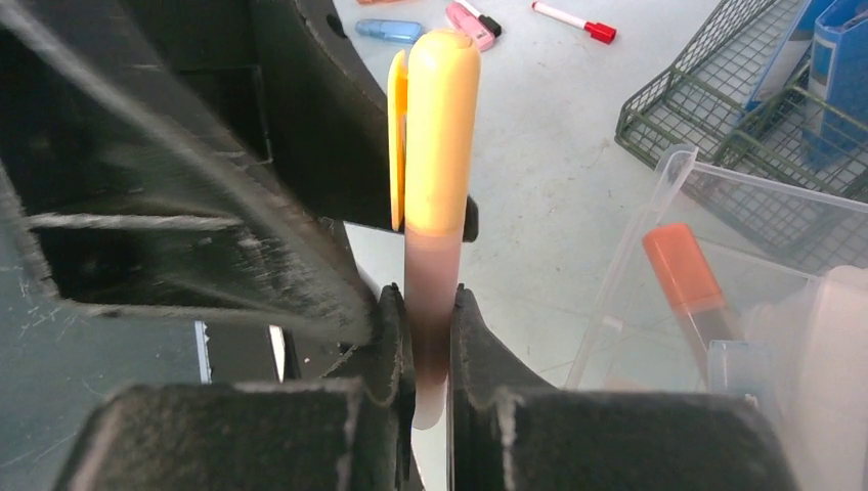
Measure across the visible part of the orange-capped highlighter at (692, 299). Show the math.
Actual size ≈ 2.3 cm
Edges: (672, 309), (720, 288)
Apparent size = sqrt((720 - 672)^2 + (309 - 288)^2) = 52 px
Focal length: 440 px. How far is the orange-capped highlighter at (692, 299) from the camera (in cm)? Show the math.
Depth = focal length * actual size / apparent size = 440 * 2.3 / 52 = 19.5 cm
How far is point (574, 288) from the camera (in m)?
0.38
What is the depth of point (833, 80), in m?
0.29
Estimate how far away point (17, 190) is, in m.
0.09
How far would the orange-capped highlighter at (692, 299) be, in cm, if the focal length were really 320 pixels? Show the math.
Depth = focal length * actual size / apparent size = 320 * 2.3 / 52 = 14.2 cm
